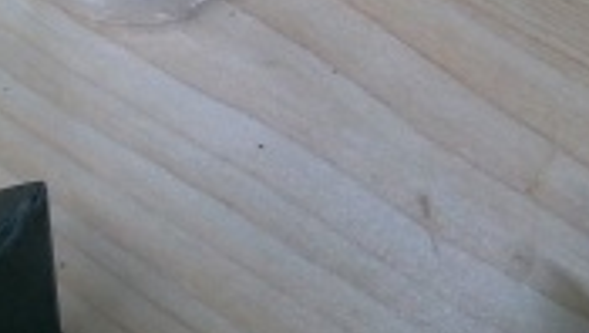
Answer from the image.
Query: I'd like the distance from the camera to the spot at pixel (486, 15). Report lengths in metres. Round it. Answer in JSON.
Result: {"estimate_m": 0.13}
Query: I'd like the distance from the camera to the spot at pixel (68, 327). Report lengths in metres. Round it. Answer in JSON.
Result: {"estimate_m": 0.10}
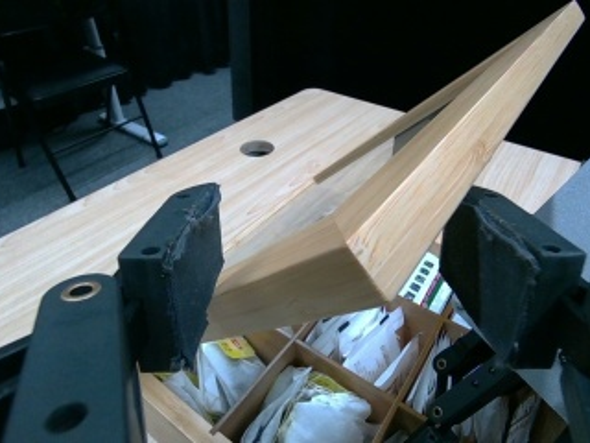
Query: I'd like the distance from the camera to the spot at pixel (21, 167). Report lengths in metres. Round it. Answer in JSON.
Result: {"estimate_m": 1.80}
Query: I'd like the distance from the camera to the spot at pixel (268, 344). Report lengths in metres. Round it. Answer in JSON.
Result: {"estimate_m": 0.26}
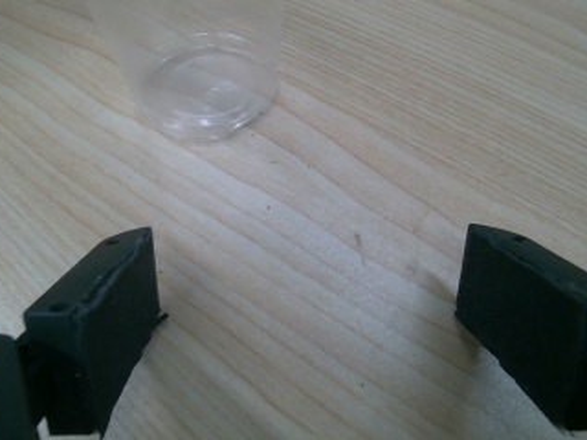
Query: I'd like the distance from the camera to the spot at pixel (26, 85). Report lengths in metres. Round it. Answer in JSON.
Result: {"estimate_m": 0.14}
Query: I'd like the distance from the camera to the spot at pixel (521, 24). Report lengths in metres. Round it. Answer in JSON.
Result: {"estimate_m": 0.16}
